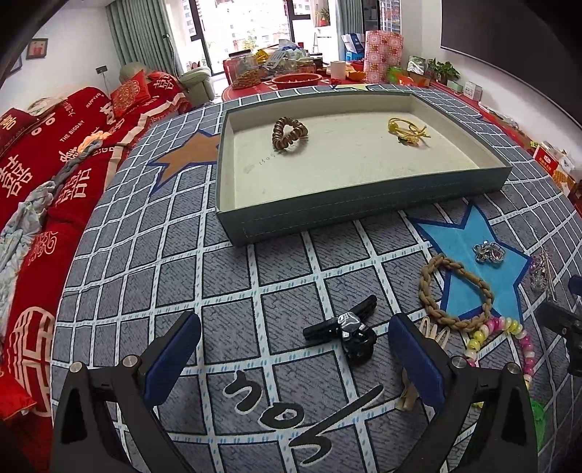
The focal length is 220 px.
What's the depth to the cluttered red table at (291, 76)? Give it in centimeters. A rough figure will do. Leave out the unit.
70
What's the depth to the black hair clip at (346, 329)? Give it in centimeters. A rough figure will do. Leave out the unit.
10
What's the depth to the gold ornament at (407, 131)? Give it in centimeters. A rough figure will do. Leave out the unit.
23
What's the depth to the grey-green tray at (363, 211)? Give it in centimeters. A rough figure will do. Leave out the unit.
15
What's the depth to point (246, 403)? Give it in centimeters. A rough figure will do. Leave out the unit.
10
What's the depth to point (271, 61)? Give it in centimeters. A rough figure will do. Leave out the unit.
94
